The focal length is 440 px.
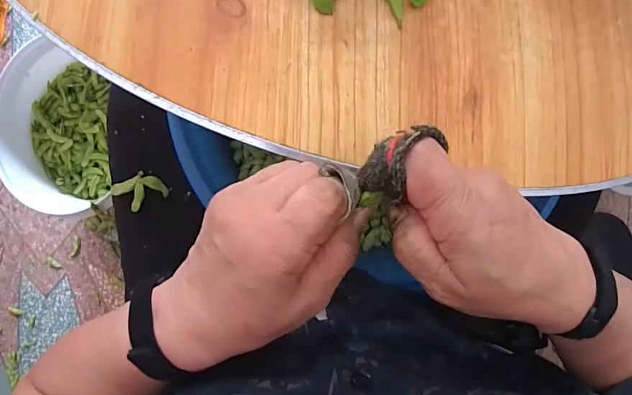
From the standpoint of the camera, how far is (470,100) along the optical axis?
0.27m

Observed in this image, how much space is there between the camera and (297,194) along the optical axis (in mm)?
205

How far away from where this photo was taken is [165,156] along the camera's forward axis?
1.356 ft

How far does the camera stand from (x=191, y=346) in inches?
8.70

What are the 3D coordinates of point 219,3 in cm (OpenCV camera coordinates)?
(-6.0, -11.8, 24.6)

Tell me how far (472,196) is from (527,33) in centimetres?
15.6

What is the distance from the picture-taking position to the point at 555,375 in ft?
0.91

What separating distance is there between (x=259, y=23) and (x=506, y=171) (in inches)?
7.28

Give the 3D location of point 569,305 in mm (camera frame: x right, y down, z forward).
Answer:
(137, 61, 205)

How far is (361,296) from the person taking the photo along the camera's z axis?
341 mm

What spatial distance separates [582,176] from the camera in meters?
0.28

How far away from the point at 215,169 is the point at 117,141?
0.14 metres

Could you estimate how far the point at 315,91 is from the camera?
25.7cm

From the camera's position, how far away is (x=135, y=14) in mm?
242

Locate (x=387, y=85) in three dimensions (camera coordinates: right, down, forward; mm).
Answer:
(44, -68, 261)

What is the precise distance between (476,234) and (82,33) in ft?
0.84

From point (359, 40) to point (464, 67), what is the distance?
0.233ft
